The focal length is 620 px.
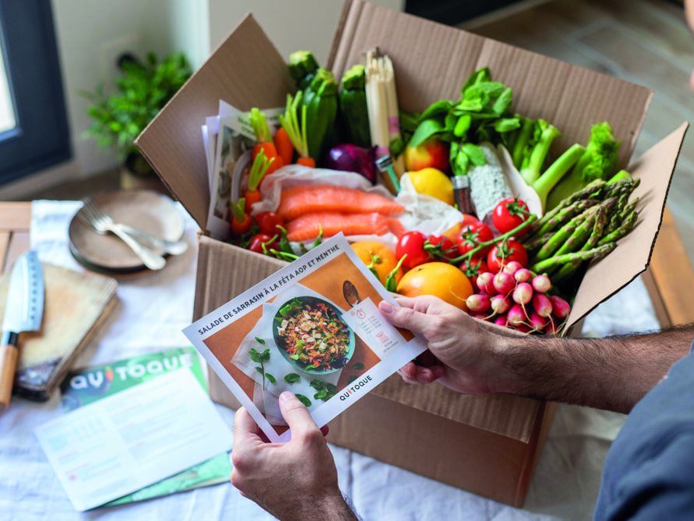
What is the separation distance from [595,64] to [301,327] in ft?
8.68

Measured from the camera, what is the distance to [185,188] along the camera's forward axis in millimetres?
1008

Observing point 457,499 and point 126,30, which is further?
point 126,30

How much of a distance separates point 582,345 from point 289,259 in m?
0.50

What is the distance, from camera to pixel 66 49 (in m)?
1.99

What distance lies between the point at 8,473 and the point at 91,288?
371 mm

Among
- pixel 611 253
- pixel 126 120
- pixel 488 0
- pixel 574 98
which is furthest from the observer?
pixel 488 0

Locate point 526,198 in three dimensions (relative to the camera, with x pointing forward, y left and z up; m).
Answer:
(1.19, -0.34, 0.12)

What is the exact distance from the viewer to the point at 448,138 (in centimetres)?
124

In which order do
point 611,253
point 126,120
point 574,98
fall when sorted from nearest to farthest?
point 611,253 → point 574,98 → point 126,120

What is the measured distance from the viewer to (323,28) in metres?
2.16

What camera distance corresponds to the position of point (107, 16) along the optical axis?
2028 millimetres

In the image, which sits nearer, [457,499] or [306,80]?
[457,499]

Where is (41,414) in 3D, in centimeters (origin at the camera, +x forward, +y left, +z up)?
(108, 54, -27)

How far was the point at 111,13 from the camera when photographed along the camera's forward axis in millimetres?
2034

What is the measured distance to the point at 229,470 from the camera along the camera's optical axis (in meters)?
1.04

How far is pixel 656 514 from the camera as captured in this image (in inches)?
21.3

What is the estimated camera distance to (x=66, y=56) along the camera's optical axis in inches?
79.1

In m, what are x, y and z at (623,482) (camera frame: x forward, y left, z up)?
(0.58, -0.26, -0.20)

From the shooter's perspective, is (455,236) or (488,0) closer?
(455,236)

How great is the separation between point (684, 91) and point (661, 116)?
0.27 m

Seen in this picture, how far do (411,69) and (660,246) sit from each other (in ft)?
2.26
